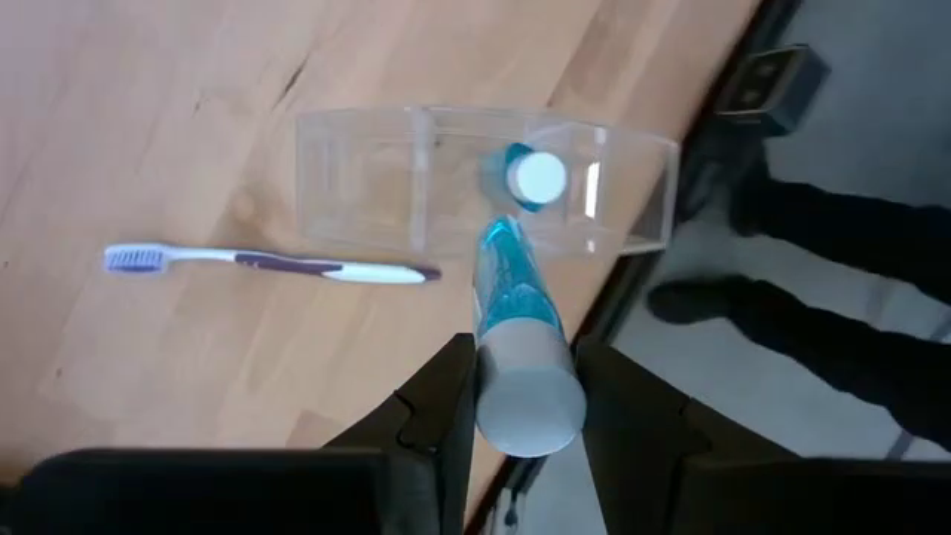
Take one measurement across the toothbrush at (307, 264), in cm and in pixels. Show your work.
Actual span ~ 18.4 cm
Edge pixels: (103, 256), (438, 270)
Span in pixels = sqrt((438 - 103)**2 + (270 - 256)**2) = 335 px
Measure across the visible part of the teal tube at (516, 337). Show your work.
Actual span ~ 1.9 cm
Edge pixels: (476, 338), (563, 336)
Span in pixels = sqrt((563 - 476)**2 + (338 - 336)**2) = 87 px
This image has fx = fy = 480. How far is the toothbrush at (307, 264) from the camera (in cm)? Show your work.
Distance = focal length * actual span / span in pixels = 480 * 18.4 / 335 = 26.4 cm
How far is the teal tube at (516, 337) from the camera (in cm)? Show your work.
Distance = focal length * actual span / span in pixels = 480 * 1.9 / 87 = 10.5 cm
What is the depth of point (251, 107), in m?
0.268
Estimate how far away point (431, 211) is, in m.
0.300
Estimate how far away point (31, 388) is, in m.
0.270
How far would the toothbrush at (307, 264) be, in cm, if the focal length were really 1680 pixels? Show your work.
Distance = focal length * actual span / span in pixels = 1680 * 18.4 / 335 = 92.3 cm
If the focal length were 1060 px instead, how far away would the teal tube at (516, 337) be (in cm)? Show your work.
Distance = focal length * actual span / span in pixels = 1060 * 1.9 / 87 = 23.1 cm
